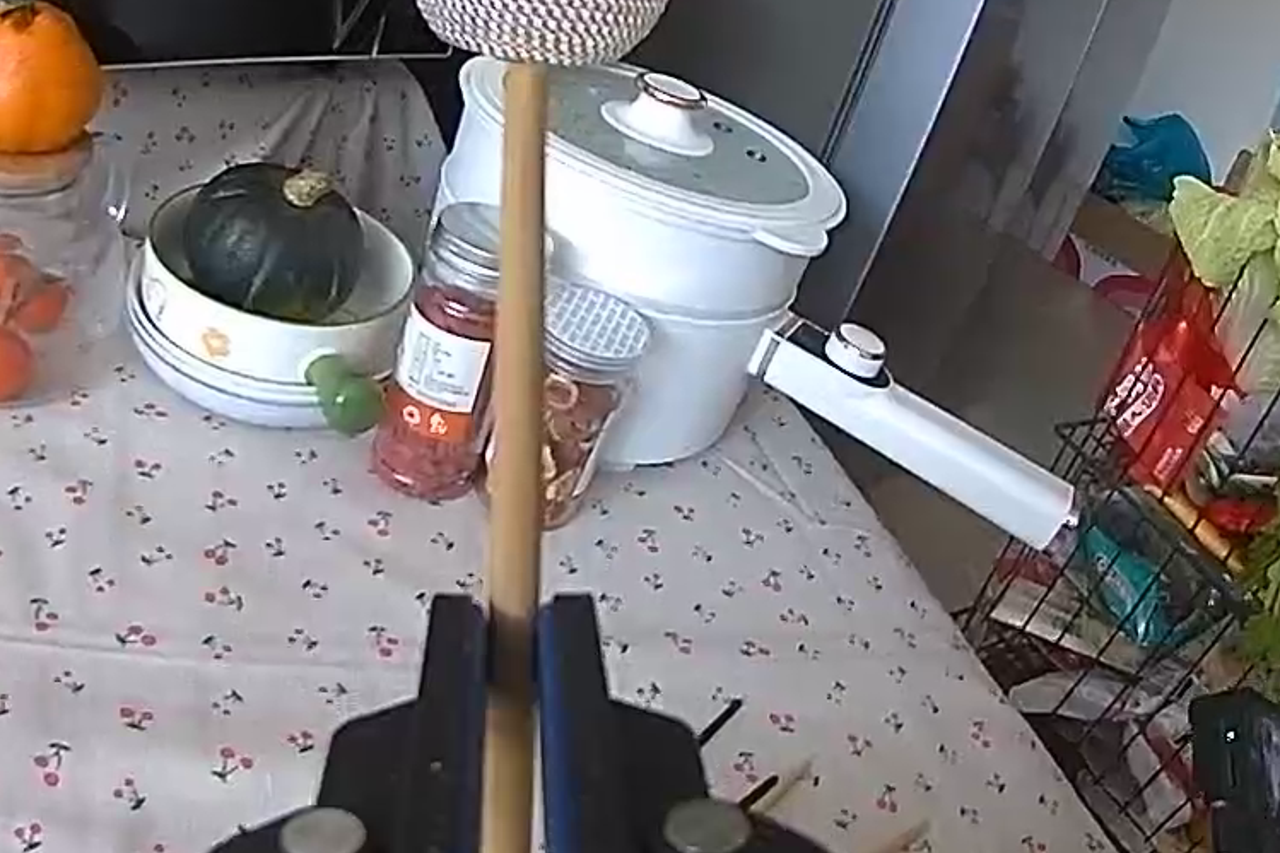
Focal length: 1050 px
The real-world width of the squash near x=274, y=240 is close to 97 millimetres.
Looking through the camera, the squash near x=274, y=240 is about 529 millimetres away.
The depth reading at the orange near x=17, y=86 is 432 millimetres.
